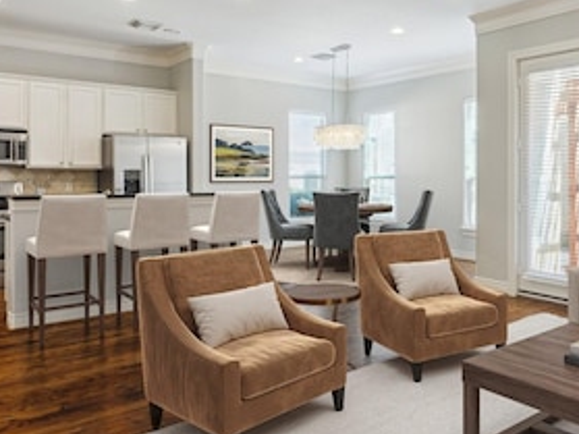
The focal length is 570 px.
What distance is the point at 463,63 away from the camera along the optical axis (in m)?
7.34

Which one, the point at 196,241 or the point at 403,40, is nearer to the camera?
the point at 196,241

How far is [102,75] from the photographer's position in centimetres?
712

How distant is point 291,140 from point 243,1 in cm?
383

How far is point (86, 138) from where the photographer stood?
22.4ft

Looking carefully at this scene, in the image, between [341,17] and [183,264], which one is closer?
[183,264]

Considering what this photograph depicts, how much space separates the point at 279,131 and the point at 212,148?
117 cm

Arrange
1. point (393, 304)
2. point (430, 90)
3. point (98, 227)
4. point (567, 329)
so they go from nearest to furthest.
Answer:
point (567, 329) → point (393, 304) → point (98, 227) → point (430, 90)

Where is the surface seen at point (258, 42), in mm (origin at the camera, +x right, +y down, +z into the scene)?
(-350, -2121, 6741)

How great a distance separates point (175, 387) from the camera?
269 cm

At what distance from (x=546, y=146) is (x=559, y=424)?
2.99 metres

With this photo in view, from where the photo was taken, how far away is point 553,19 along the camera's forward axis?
4.73 metres

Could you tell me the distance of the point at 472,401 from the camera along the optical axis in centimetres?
238

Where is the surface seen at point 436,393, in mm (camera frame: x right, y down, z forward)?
(808, 931, 3122)

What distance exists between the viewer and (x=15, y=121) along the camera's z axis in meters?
6.40

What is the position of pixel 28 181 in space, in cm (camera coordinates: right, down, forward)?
(-290, -44, 675)

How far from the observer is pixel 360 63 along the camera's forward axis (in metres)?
7.87

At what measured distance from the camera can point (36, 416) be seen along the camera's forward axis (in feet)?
10.1

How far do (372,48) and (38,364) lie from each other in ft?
16.6

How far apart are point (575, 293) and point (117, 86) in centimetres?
562

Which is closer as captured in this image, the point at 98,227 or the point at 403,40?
the point at 98,227

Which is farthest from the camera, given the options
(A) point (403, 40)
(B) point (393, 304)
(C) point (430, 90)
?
(C) point (430, 90)

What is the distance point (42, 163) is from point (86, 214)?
2699 mm
